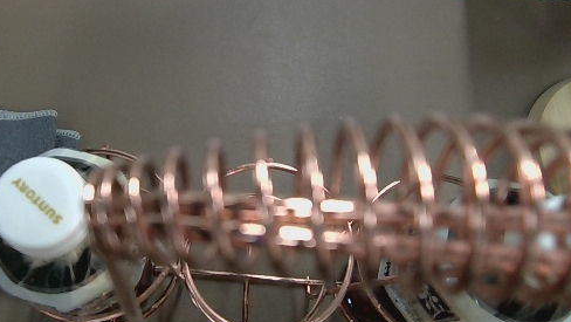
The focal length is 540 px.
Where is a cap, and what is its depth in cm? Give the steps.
Position in the image: (36, 210)
Opposite edges: (38, 157), (38, 258)
Size in the image = 258 − 157 = 101 px
Actual size ≈ 3.2 cm
Distance from the camera = focal length × actual size ÷ size in the image = 540 × 3.2 ÷ 101 = 17.1 cm
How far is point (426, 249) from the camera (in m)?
0.15
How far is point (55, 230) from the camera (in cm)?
16.8
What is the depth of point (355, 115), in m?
0.42
